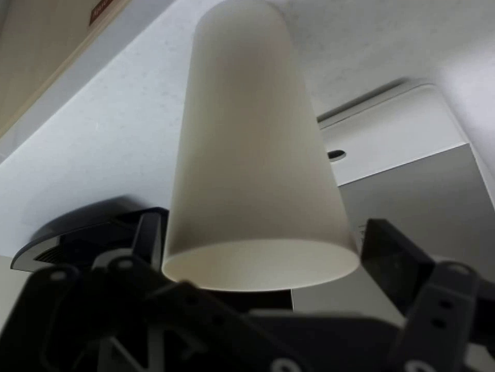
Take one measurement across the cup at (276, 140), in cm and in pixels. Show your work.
Real size ≈ 14.4 cm
Edge pixels: (258, 291), (289, 32)
Size in pixels = √((289 - 258)² + (291 - 32)²) = 261 px
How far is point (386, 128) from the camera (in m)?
0.291
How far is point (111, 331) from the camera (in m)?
0.117
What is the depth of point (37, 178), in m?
0.413
